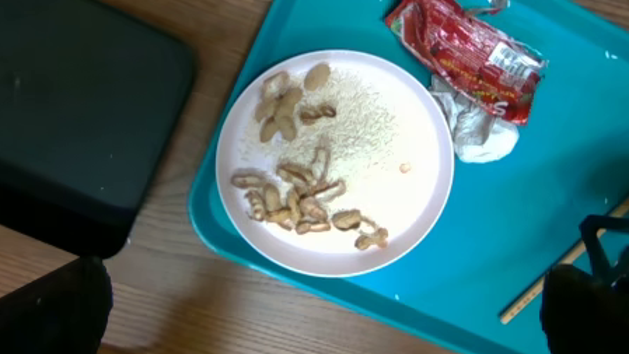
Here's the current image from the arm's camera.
Query: Is the teal tray near [626, 101] most distant from the right or left edge of the photo?
Result: left
Query: Turning the picture 90 degrees clockwise into portrait, which half would hold the teal tray near [626, 101], the top or bottom?
Result: bottom
Query: If arms enter from the left and right edges of the photo and the nearer arm always does the grasp, should the left arm take the red wrapper?
Result: no
